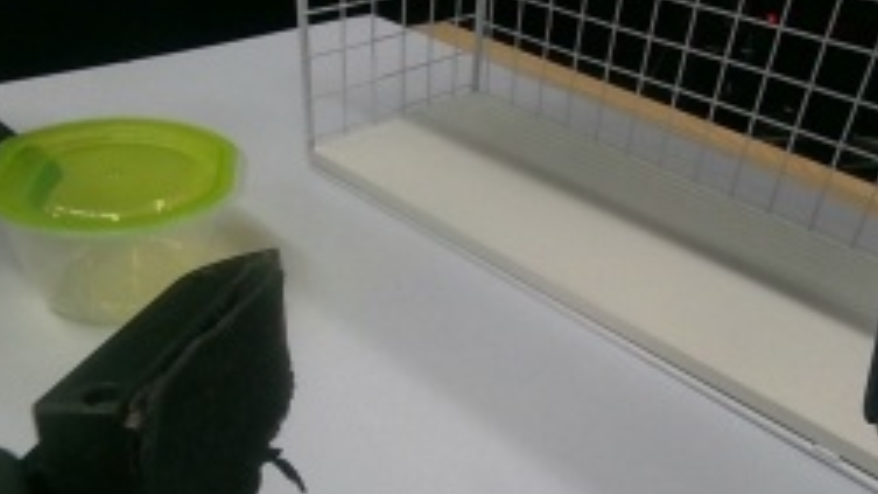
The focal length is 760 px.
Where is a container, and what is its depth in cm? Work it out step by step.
Position in the image: (103, 190)
Edge pixels: (26, 274), (190, 126)
Size in the image = sqrt((190 - 26)^2 + (274 - 126)^2) = 221 px
Actual size ≈ 9.5 cm
Depth = focal length * actual size / size in the image = 760 * 9.5 / 221 = 32.7 cm
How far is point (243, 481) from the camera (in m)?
0.08
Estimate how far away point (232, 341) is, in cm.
8.0
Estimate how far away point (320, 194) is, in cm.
45.3
